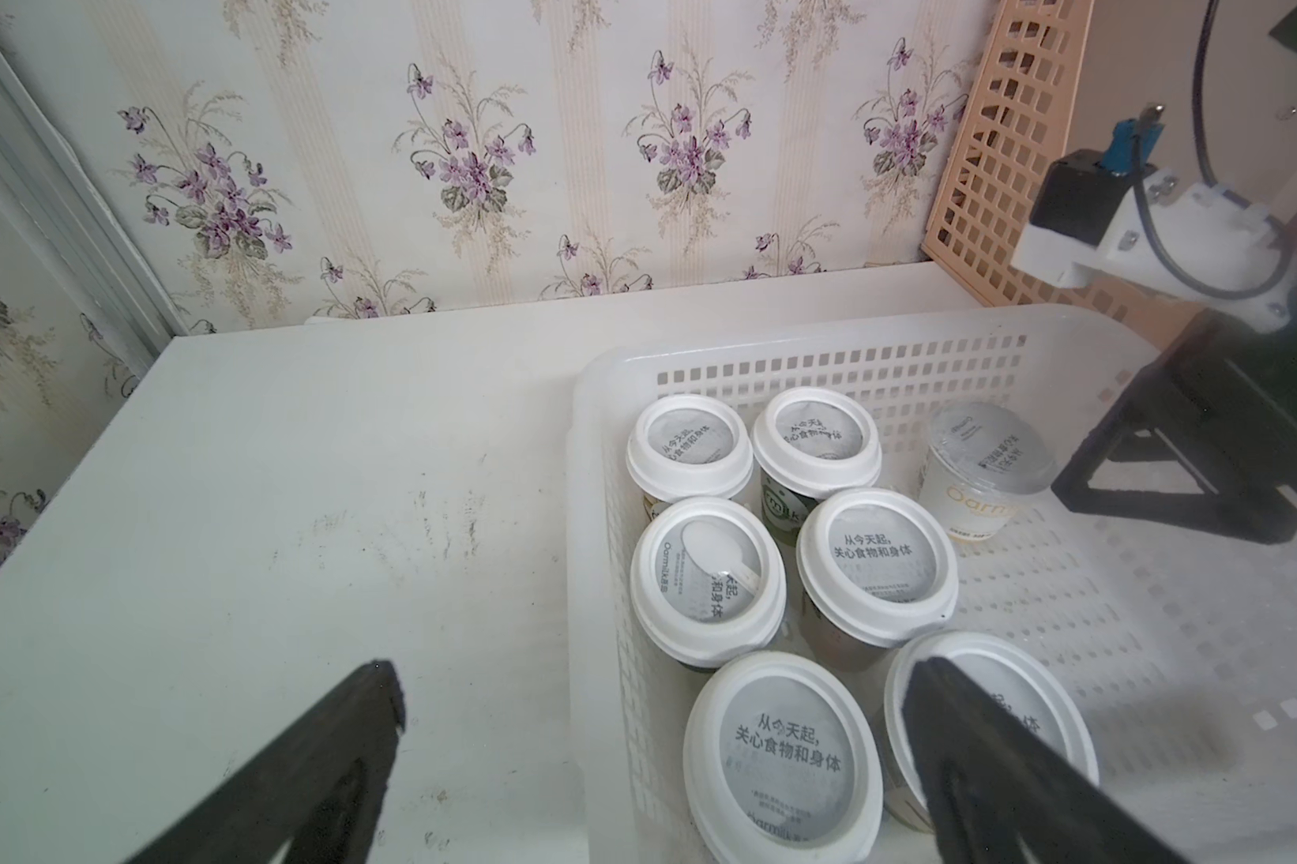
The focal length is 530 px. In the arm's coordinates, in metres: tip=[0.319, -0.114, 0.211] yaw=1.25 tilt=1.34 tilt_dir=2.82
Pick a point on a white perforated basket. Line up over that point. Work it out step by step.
White perforated basket: at (1231, 658)
Going straight down, the gripper lands at: (656, 839)
Gap right in the picture ≈ 0.294 m
Gap up in the picture ≈ 0.081 m
Picture right, in the arm's axes = (cos(yaw), sin(yaw)) = (cos(1.25), sin(1.25)) = (0.315, 0.949)
Picture up, in the arm's axes = (-sin(yaw), cos(yaw)) = (-0.949, 0.315)
Move = gap right · picture right + gap up · picture up = 0.294 · (0.315, 0.949) + 0.081 · (-0.949, 0.315) = (0.016, 0.305) m
Goal = tip + move = (0.319, -0.114) + (0.016, 0.305) = (0.335, 0.191) m
Length of the move = √(0.016² + 0.305²) = 0.305 m
Lined up to begin with (within 0.02 m)? 0.305 ≥ 0.02, so no
